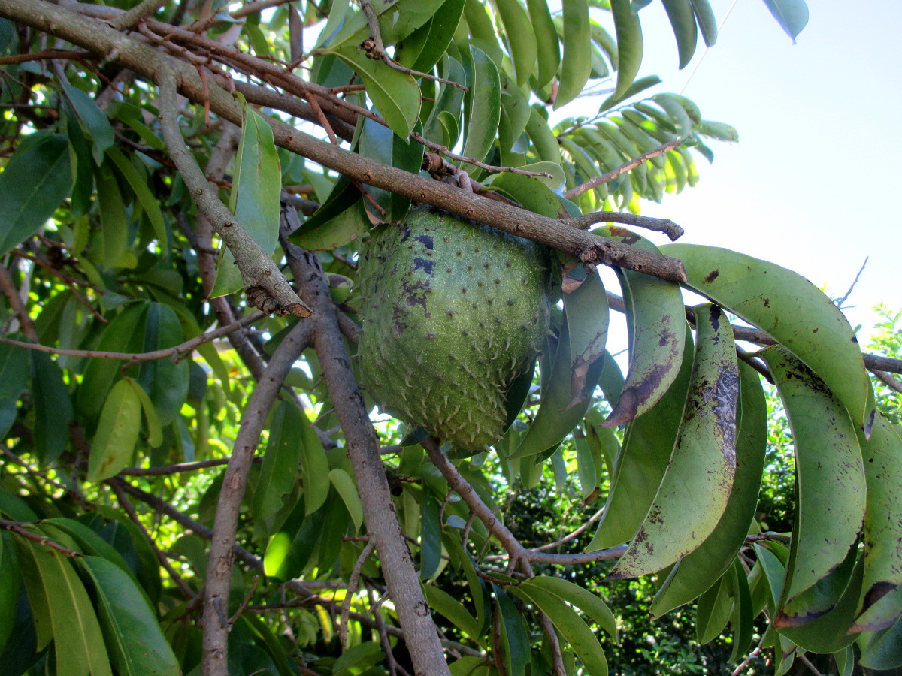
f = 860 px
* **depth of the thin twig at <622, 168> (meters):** 0.75
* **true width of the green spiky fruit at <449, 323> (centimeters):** 14
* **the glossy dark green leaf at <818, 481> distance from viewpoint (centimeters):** 51
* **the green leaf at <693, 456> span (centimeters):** 16
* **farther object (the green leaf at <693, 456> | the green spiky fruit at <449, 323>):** green spiky fruit
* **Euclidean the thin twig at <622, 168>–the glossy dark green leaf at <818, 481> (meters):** 0.34
